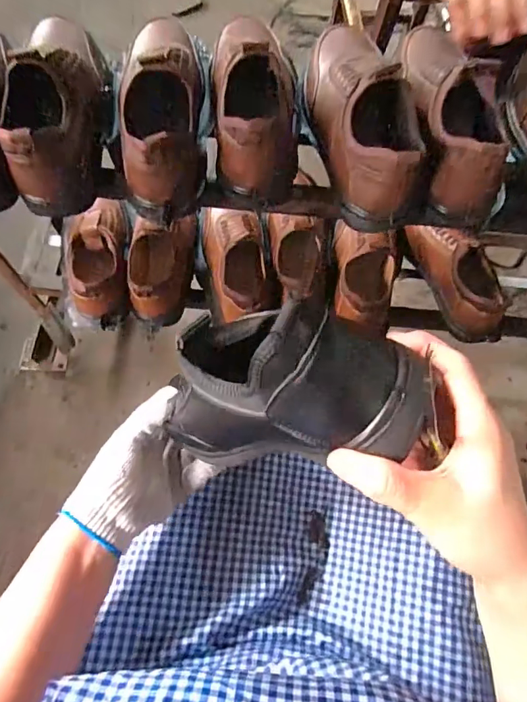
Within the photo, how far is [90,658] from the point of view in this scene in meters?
0.414

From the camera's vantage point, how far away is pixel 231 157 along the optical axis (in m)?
0.474

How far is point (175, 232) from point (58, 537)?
49.4 centimetres

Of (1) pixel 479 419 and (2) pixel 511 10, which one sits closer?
(1) pixel 479 419

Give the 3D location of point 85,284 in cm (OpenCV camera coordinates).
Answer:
(-27.2, -10.2, 71.7)

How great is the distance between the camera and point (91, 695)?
24.8cm

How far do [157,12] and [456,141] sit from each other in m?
1.601

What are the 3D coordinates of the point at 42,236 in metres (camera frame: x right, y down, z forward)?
(-0.407, -0.212, 0.862)

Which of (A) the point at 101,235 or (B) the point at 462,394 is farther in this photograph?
(A) the point at 101,235

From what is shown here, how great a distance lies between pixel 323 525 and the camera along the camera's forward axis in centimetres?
50.4

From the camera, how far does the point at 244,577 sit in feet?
1.531

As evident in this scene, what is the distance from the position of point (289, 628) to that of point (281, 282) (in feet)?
1.499

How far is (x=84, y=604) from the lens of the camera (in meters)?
0.385

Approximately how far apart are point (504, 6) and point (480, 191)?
0.229 metres

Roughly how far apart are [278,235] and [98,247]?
0.945 ft

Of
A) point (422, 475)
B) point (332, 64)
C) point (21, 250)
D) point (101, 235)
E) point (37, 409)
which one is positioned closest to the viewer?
point (422, 475)

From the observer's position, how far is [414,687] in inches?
16.66

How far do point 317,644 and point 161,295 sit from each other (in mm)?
523

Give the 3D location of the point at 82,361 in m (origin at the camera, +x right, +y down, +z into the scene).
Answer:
(-0.403, 0.024, 1.044)

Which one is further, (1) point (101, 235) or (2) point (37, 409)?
(2) point (37, 409)

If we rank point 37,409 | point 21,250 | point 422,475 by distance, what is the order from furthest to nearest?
point 37,409 → point 21,250 → point 422,475

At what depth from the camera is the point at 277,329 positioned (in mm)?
217

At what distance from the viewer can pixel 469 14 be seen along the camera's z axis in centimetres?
53.4
